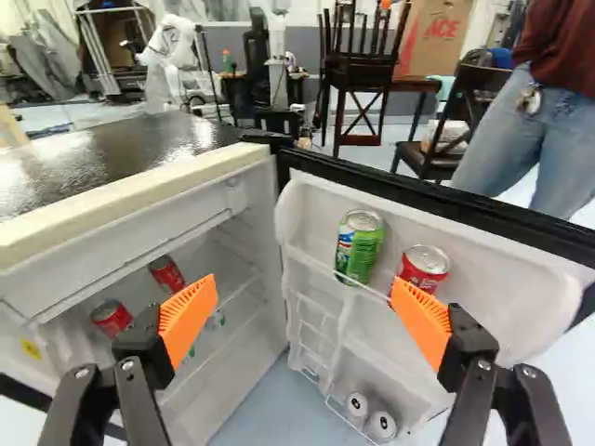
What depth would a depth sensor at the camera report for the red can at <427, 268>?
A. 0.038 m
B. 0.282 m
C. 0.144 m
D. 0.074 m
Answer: B. 0.282 m
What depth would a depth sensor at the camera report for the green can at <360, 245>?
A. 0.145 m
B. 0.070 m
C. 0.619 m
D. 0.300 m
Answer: D. 0.300 m
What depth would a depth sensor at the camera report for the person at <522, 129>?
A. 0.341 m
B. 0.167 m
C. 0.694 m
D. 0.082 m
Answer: C. 0.694 m
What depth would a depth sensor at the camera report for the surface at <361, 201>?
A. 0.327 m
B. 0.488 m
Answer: A. 0.327 m
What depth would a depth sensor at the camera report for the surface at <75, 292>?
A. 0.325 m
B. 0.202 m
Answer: A. 0.325 m
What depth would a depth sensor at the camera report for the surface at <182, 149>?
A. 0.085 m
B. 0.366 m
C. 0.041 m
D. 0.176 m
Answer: B. 0.366 m
